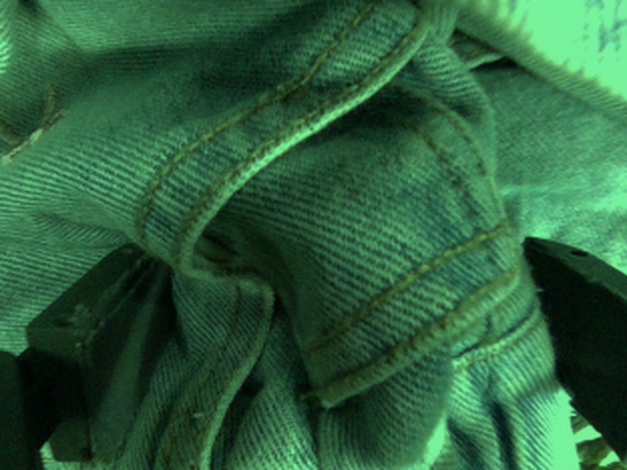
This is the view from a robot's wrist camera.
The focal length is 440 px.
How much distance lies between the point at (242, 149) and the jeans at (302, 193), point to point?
0.4 inches.
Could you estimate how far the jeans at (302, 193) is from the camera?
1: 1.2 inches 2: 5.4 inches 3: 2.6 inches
3: 2.6 inches
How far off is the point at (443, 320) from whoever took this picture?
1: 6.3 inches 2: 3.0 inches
2: 3.0 inches
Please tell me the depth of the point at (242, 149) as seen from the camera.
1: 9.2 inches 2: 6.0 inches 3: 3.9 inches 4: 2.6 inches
4: 2.6 inches
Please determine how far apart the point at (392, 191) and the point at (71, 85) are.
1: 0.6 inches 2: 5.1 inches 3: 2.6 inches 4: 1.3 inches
3: 2.6 inches
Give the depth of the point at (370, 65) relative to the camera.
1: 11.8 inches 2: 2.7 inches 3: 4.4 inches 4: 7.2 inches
2: 2.7 inches
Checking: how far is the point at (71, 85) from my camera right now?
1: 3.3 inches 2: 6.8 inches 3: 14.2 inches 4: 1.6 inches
1: 3.3 inches
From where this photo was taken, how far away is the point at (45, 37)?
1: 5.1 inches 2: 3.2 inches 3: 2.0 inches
2: 3.2 inches
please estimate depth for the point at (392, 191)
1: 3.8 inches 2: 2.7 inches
2: 2.7 inches
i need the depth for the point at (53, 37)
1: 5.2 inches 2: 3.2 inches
2: 3.2 inches
